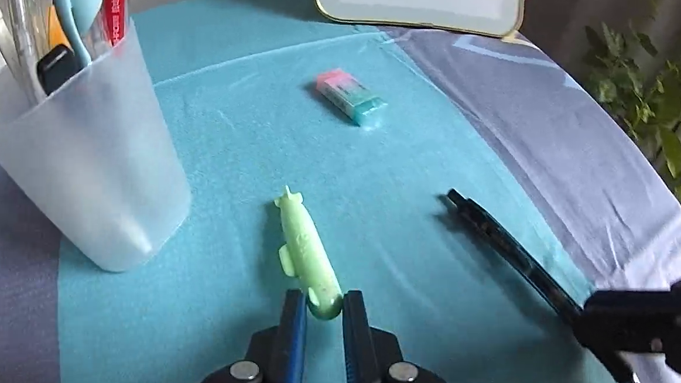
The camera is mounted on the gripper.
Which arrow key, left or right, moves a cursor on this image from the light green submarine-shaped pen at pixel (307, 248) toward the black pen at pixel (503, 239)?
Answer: right
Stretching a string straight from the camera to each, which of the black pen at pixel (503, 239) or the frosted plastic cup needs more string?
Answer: the black pen
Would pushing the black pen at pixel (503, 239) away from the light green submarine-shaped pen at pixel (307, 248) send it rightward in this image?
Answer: yes
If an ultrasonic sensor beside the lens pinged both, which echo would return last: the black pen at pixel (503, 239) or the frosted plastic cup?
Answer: the black pen
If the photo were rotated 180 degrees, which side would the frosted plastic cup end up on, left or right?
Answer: right
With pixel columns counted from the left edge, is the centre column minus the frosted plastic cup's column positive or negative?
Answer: positive
